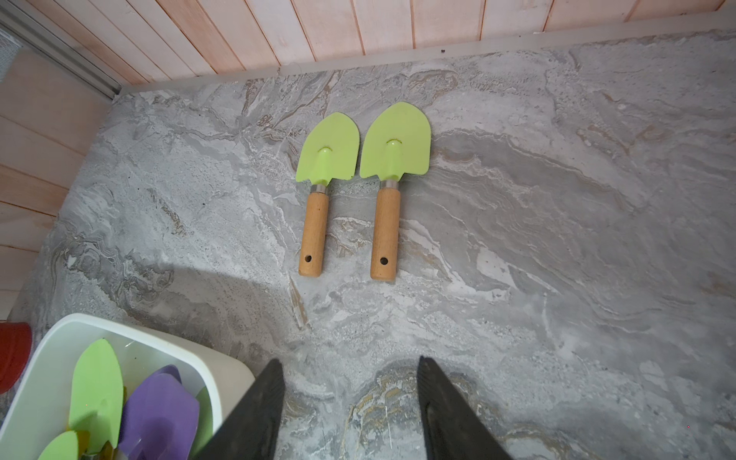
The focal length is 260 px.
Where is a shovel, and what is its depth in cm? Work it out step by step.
Location: (397, 141)
Edge pixels: (380, 280), (402, 102)
Apparent span = √((402 − 380)² + (280 − 102)²) = 179 px
Real span ≈ 18.7 cm
Depth = focal length × real span / apparent span = 260 × 18.7 / 179 = 27.2 cm
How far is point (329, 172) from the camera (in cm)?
27.5
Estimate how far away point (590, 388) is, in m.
0.178
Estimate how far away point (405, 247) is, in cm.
24.5
